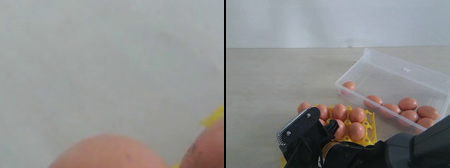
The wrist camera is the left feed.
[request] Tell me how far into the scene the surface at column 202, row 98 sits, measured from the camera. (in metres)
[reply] 0.226 m.
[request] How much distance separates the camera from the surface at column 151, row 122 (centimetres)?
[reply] About 21.6 cm.
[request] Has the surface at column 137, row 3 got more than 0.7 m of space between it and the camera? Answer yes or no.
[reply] no
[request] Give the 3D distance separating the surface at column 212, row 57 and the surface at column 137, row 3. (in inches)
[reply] ~2.7 in
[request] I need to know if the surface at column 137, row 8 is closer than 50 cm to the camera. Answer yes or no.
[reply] yes
